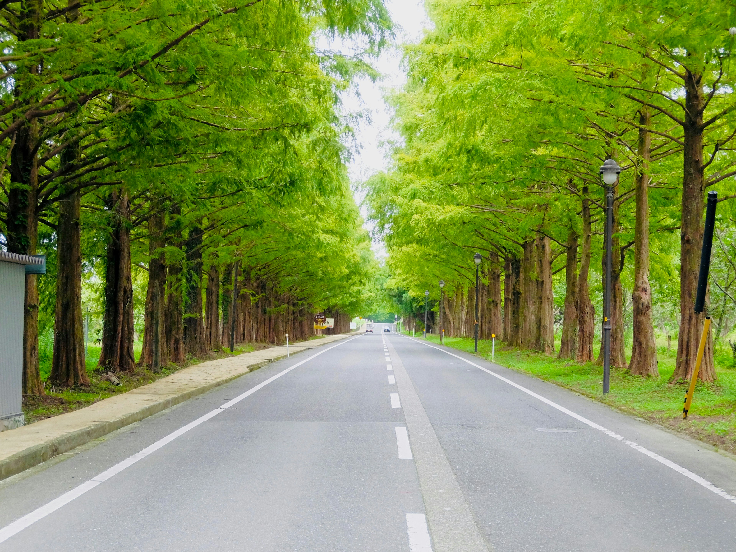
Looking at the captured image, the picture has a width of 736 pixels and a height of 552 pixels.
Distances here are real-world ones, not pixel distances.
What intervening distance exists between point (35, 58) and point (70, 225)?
19.4 ft

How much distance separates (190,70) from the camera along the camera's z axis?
784 cm

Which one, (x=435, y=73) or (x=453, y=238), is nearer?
(x=435, y=73)

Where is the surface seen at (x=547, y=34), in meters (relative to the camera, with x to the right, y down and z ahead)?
(3.23, -4.34, 11.55)

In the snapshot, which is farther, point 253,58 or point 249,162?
point 249,162

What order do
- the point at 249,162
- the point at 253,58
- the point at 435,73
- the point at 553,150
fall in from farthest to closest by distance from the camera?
the point at 553,150 → the point at 435,73 → the point at 249,162 → the point at 253,58

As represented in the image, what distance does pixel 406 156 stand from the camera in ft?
85.4

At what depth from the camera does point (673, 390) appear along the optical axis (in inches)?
531

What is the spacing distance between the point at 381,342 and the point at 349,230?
85.7ft

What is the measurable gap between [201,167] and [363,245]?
34.7m

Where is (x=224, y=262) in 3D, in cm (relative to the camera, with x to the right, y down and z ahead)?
(-487, -46, 2186)

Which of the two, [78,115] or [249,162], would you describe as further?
[249,162]

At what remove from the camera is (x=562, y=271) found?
41688 mm

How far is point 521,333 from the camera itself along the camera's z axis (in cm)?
3041

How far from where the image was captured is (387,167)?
31234 mm

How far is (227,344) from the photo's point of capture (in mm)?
34969

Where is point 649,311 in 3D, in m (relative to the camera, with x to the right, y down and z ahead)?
(7.14, 0.91, 16.38)

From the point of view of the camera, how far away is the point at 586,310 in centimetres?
2133

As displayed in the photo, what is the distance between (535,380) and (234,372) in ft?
27.5

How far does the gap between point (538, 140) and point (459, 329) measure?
163ft

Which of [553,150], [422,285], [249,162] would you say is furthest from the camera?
[422,285]

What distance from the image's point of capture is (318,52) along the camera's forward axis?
37.7 feet

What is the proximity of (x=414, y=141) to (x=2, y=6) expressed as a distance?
14.2 metres
